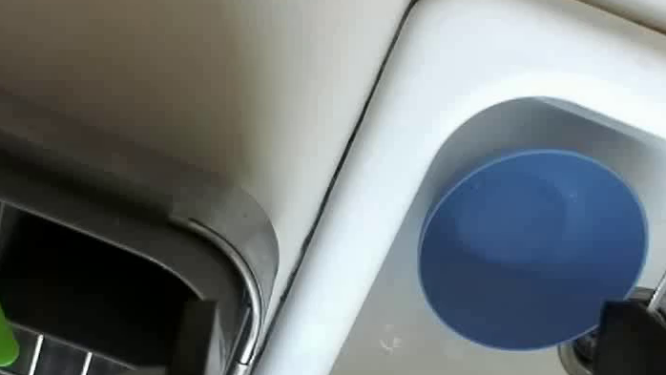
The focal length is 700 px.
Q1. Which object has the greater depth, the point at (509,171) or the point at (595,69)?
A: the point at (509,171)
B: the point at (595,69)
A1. A

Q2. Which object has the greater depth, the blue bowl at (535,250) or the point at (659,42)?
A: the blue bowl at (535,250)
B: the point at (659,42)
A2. A

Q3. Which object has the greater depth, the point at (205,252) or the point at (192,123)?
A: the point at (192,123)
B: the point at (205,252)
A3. A

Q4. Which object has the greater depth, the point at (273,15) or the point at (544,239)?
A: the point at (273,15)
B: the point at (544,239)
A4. B

